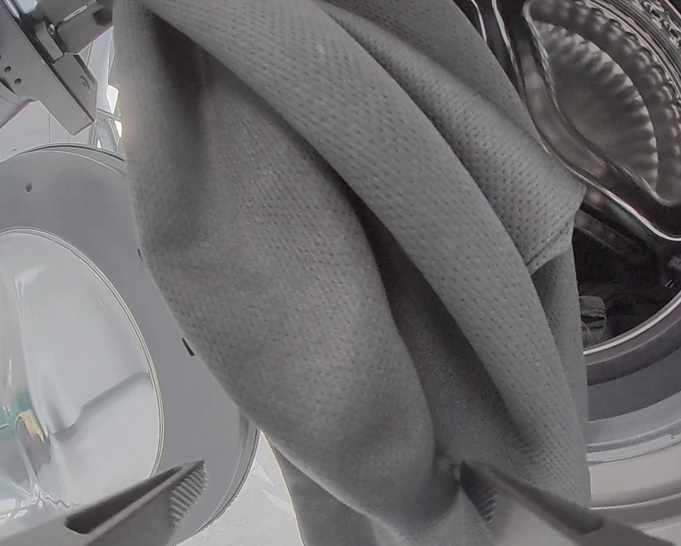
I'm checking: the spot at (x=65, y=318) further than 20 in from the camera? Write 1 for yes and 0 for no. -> 0
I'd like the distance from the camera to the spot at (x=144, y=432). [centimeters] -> 18.5 cm.
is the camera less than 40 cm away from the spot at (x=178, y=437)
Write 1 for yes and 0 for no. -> 1
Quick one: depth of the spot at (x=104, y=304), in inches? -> 7.3 in.
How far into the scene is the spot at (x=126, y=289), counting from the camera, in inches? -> 7.3 in.
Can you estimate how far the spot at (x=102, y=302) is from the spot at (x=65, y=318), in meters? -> 0.045 m.
